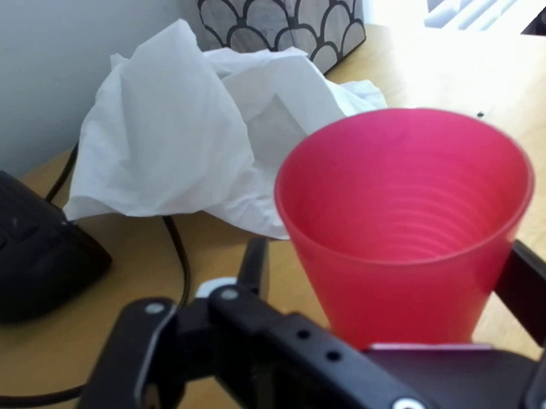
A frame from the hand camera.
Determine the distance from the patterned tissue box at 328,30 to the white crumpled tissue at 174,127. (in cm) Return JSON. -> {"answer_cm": 20.6}
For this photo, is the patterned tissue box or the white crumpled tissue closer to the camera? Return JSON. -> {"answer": "white crumpled tissue"}
